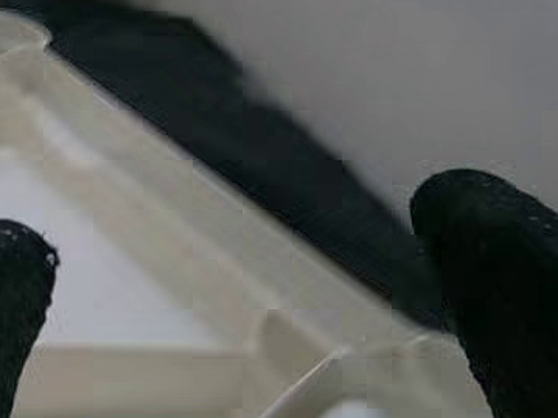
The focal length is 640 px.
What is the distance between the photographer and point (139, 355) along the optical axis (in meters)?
0.216

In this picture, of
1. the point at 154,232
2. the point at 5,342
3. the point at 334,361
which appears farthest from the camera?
the point at 154,232

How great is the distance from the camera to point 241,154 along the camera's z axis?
0.441 m

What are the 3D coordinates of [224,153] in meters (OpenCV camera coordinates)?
(-0.037, -0.039, 0.432)

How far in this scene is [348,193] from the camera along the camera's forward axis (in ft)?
1.503

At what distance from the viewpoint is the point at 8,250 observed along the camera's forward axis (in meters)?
0.082

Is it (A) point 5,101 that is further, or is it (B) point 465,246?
(A) point 5,101

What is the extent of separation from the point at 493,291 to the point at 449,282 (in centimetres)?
1.1

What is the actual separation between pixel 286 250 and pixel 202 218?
0.161ft

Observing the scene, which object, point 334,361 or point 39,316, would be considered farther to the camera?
point 334,361

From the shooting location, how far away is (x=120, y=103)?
0.432 metres

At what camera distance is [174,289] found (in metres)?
0.286

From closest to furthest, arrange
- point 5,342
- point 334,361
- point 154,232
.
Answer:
point 5,342, point 334,361, point 154,232

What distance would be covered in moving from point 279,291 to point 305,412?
0.305 ft

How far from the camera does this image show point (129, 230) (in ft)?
0.999

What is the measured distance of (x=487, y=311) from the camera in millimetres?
88

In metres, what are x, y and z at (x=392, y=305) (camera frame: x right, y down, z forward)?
(0.059, 0.050, 0.343)

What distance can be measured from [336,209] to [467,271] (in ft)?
1.105

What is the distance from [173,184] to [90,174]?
4.7 cm

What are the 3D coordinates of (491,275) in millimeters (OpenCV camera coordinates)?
(28, 9, 87)

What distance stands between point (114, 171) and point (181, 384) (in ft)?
0.461

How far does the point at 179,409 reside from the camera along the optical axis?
222mm

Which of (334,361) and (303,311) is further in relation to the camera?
(303,311)
